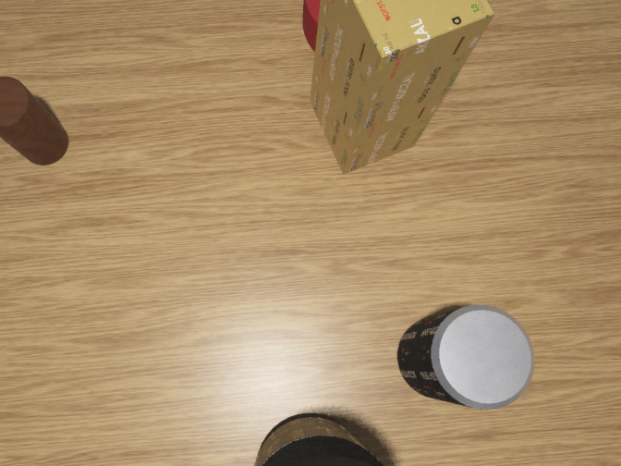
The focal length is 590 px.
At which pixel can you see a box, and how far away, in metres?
[387, 70], 0.347 metres

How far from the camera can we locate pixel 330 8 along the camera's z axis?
37.8 cm

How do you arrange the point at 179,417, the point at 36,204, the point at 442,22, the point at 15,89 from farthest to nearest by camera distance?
the point at 36,204 → the point at 179,417 → the point at 15,89 → the point at 442,22

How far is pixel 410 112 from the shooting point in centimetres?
43.9

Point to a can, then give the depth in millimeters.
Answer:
[468, 357], 378 millimeters

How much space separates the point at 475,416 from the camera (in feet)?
1.60

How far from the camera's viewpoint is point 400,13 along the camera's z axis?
332 millimetres

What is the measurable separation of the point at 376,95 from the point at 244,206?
0.18 meters

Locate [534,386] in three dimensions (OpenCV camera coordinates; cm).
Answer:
(18.5, 12.7, 49.6)

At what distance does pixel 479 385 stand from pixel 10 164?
43.2 cm

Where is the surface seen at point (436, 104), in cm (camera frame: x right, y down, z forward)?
(9.4, -9.7, 44.6)

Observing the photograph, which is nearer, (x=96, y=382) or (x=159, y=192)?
(x=96, y=382)

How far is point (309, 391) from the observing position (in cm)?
48.6

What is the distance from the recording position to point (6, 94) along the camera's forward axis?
1.435 feet

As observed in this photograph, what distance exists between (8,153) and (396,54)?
1.225ft

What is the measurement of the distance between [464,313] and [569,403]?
0.18m

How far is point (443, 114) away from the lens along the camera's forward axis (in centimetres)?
54.6

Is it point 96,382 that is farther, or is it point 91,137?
point 91,137

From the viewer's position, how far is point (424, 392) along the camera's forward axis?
1.482 feet

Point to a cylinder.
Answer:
(20,120)
